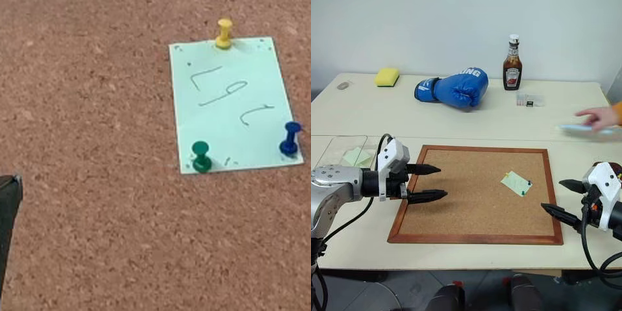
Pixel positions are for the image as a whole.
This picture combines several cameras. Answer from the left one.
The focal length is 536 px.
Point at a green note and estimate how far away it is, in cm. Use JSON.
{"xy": [236, 105], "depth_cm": 23.6}
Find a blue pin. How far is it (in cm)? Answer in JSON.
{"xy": [290, 139], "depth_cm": 22.0}
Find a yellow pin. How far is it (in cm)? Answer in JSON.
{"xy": [222, 30], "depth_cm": 25.4}
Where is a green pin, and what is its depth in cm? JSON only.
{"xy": [202, 158], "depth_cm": 21.9}
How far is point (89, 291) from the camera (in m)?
0.19
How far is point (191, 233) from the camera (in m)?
0.20
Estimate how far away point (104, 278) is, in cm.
19.5
